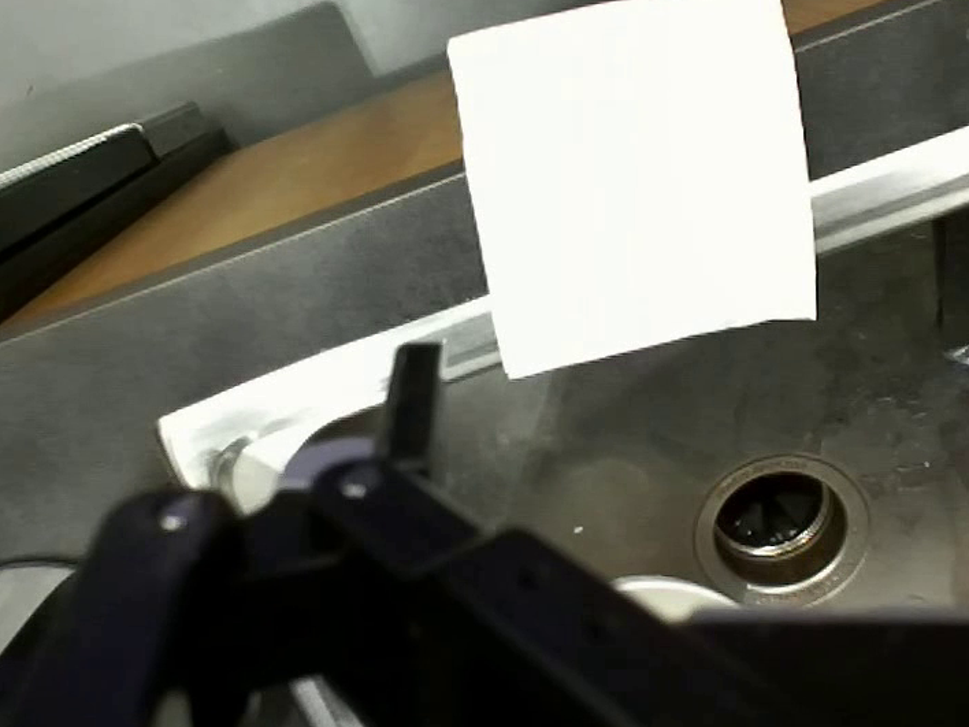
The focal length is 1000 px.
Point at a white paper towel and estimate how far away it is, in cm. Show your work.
Pixel: (627, 96)
Edges: (609, 3), (670, 339)
Span in the image = sqrt((670 - 609)^2 + (339 - 3)^2) = 341 px
True span ≈ 15.0 cm
Distance = focal length * true span / span in the image = 1000 * 15.0 / 341 = 44.0 cm
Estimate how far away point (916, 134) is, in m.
0.431
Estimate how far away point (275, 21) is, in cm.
120.7
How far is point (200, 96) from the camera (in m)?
1.234
